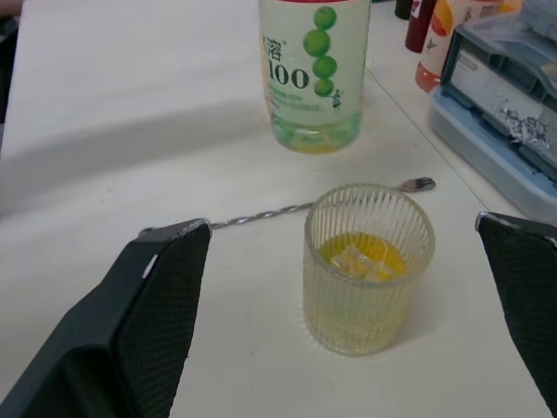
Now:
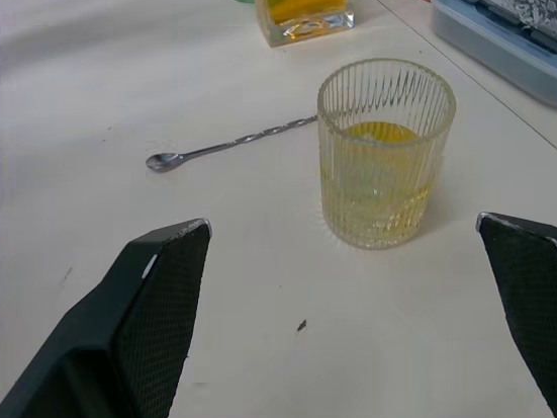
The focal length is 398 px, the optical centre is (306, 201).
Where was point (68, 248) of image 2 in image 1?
[49, 321]
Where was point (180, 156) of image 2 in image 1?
hidden
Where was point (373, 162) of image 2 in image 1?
[351, 293]
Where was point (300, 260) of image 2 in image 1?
[276, 359]
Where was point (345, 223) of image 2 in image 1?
[322, 329]
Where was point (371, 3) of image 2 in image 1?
[374, 88]
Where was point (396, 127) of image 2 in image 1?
[380, 243]
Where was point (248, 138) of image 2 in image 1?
[240, 220]
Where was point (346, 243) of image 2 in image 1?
[322, 345]
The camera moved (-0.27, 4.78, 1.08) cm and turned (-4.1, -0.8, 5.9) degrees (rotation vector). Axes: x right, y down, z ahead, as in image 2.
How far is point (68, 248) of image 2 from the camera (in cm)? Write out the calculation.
Same point in image 1: (49, 321)
Lens distortion: small
Without the rotation = (49, 321) rotated by (4.1, 0.8, -5.9) degrees = (74, 314)
Disparity in y = 314 − 248 = 66 px
Pixels from centre = 314 − 201 = 113 px
Depth = (focal length × move down − pixels from centre × move ahead) / disparity = (398 × 4.78 − 113 × 1.08) / 66 = (1902.44 − 122.04) / 66 = 1780.4 / 66 = 27.0 cm
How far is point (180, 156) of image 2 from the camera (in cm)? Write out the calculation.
Same point in image 1: hidden, so can't triangulate
Depth ≈ 30.7 cm
